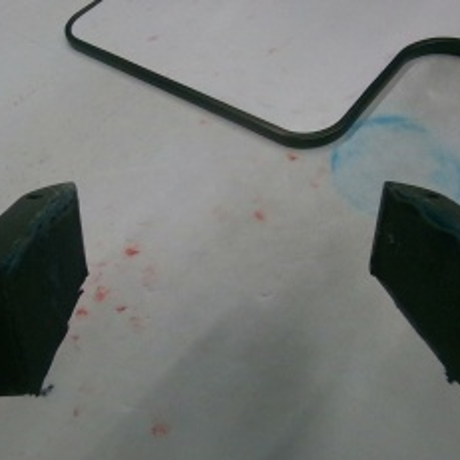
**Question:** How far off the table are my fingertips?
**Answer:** The drop is 3.5 centimetres.

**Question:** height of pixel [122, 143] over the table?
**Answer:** Its height is 0.0 centimetres.

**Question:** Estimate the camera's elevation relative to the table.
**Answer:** The camera is at 12.4 centimetres.

